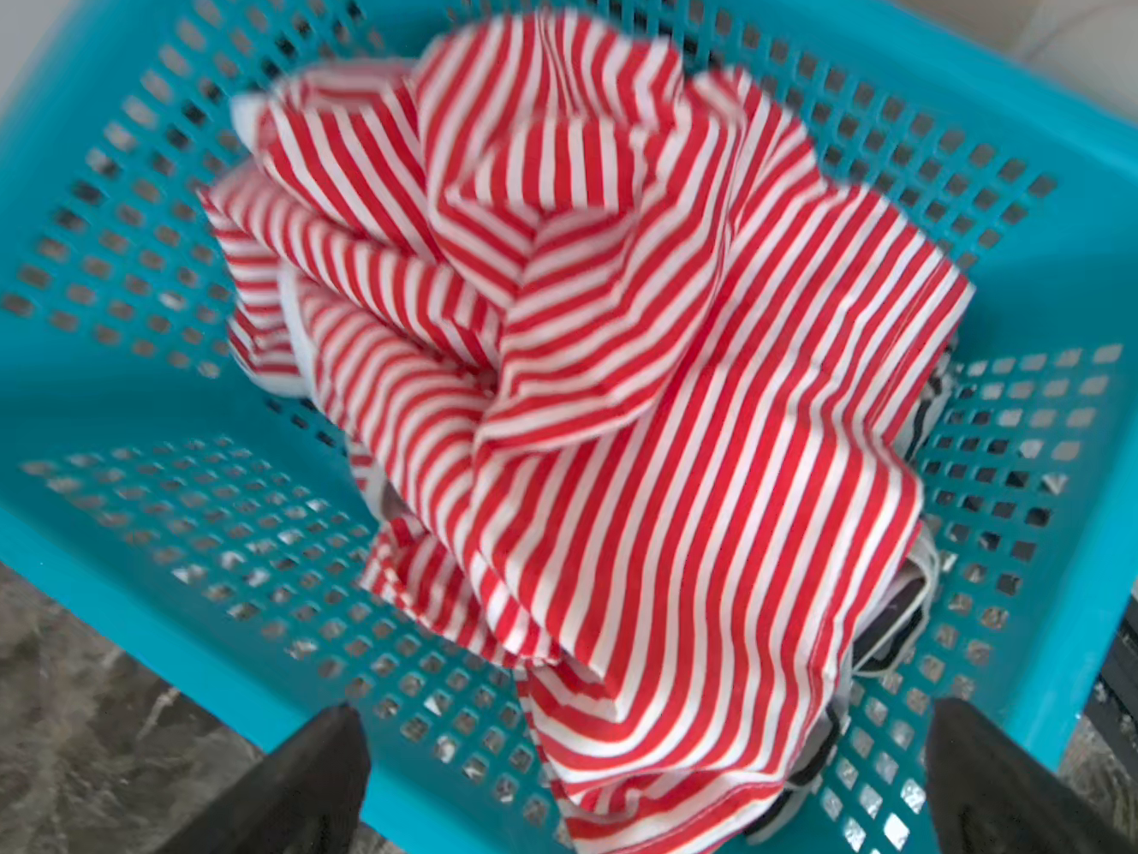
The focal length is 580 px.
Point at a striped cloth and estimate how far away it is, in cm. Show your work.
Location: (604, 326)
Edges: (399, 70), (839, 670)
Span in the image = √((839 - 399)² + (670 - 70)²) = 744 px
Actual span ≈ 23.9 cm
Distance from the camera = focal length × actual span / span in the image = 580 × 23.9 / 744 = 18.6 cm
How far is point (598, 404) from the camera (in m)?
0.176
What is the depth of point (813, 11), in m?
0.179
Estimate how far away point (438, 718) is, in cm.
18.0
